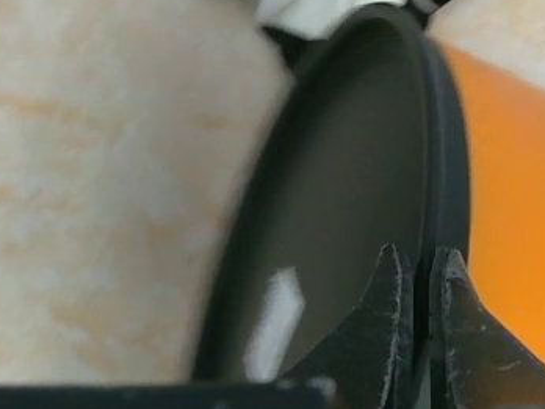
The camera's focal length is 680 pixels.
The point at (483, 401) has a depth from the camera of 7.2 centimetres.
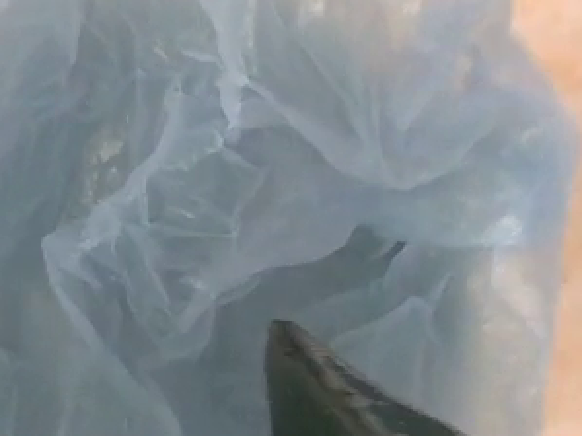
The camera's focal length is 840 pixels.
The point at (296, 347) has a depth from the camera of 13.1 centimetres.
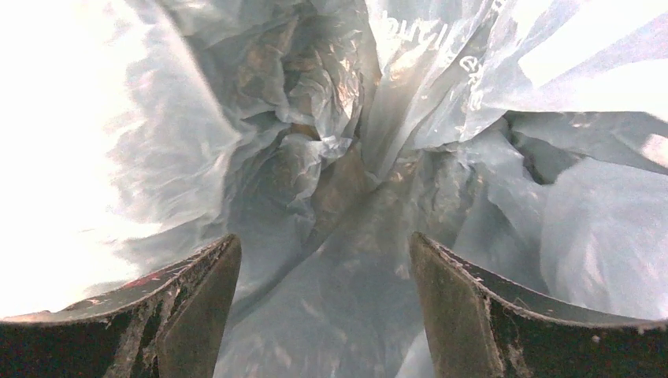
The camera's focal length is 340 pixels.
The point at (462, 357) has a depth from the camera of 9.2 centimetres.
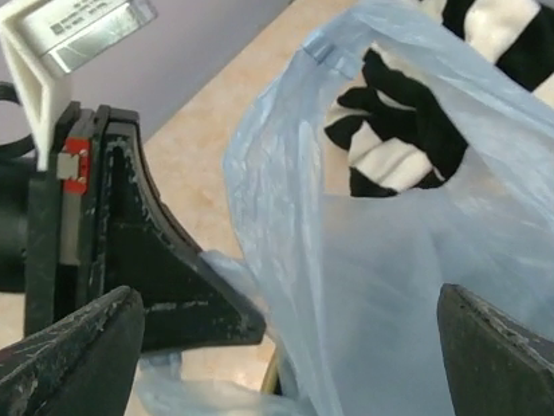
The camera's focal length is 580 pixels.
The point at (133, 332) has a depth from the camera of 14.1 centimetres.
